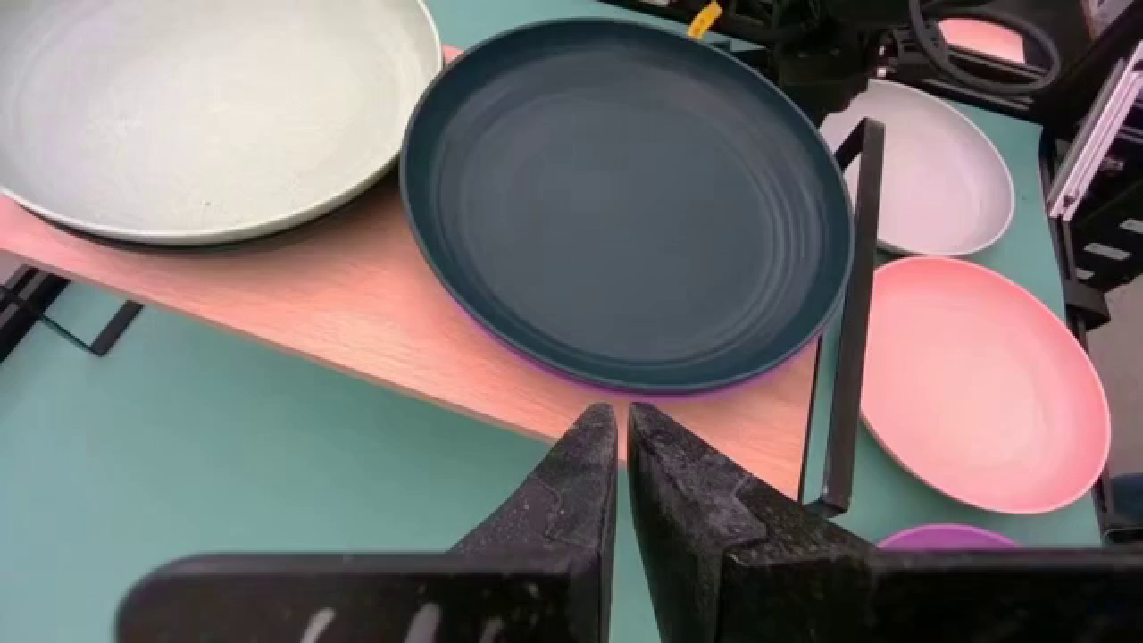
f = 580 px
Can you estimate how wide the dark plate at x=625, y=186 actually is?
Maybe 8 in.
